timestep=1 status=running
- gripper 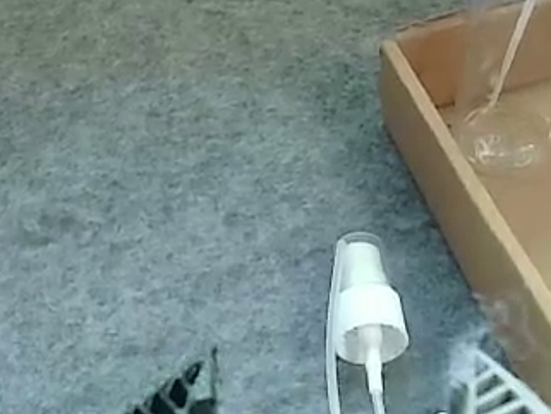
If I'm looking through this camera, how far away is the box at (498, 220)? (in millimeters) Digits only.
230
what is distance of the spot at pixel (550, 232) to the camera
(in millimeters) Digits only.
276
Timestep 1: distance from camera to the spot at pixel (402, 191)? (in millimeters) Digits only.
295
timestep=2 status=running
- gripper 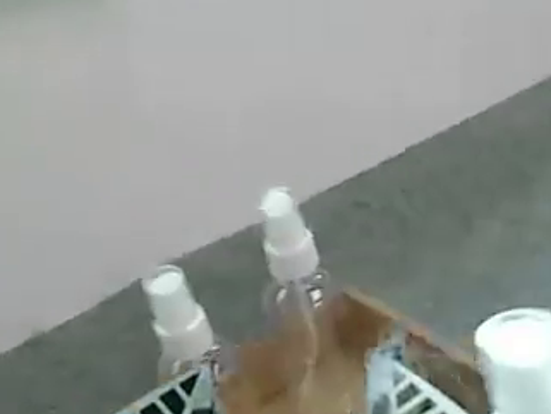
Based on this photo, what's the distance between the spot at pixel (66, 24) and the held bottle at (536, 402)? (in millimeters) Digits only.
366
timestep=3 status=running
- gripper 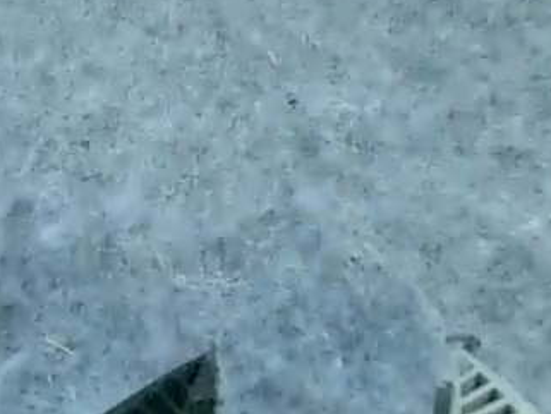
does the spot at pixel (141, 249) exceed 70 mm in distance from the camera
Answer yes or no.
yes
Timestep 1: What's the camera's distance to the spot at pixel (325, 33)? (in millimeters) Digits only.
361
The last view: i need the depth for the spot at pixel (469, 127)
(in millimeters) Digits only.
144
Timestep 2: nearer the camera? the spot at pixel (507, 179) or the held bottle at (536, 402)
held bottle at (536, 402)
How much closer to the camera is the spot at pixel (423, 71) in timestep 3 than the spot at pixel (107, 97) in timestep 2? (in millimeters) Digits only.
333
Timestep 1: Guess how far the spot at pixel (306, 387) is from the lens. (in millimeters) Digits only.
246
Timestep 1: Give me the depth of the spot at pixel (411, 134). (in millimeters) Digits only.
283
